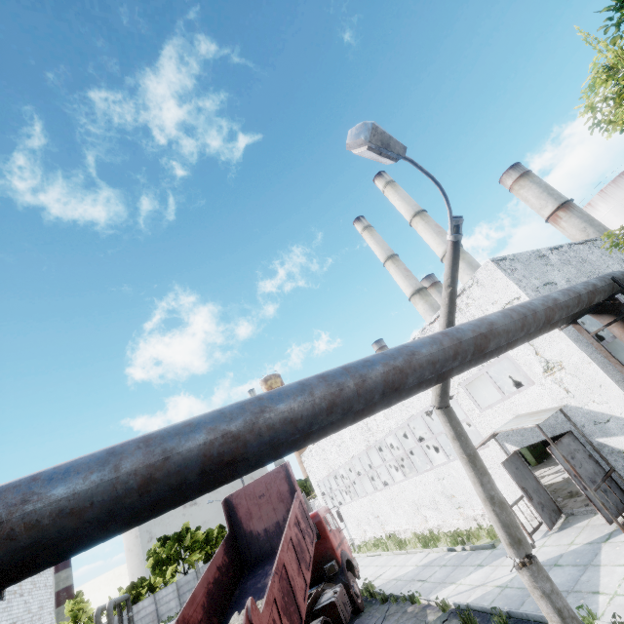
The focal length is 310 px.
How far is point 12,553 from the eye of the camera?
220cm

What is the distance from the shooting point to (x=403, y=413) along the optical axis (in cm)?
1647

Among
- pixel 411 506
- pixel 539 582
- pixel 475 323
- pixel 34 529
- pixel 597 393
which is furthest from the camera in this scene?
pixel 411 506

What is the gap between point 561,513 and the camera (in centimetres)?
1056

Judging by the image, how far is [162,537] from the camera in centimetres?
5081

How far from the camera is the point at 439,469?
15055 mm

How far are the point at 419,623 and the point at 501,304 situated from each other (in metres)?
10.1

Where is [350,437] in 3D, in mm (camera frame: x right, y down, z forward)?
(2667, 8678, 21609)

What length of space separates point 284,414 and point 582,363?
10.3 meters

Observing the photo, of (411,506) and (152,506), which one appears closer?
(152,506)

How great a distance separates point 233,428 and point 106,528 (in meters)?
1.65

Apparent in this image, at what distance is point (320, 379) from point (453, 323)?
3972mm

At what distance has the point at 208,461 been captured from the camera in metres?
2.84

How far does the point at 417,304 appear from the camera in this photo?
38562mm

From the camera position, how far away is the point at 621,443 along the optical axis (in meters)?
8.83

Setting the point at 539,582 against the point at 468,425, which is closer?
the point at 539,582

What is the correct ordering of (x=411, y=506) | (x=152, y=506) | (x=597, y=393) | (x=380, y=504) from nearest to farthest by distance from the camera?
(x=152, y=506) < (x=597, y=393) < (x=411, y=506) < (x=380, y=504)

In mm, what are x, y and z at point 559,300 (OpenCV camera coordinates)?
(4936, -224, 6230)

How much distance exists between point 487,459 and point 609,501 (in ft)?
14.7

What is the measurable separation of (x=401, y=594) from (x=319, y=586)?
9.72 feet

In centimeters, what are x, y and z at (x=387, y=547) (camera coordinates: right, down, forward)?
(431, 1344, 1781)

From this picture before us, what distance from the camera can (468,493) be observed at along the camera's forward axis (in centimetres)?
1384

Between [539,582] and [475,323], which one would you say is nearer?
[475,323]
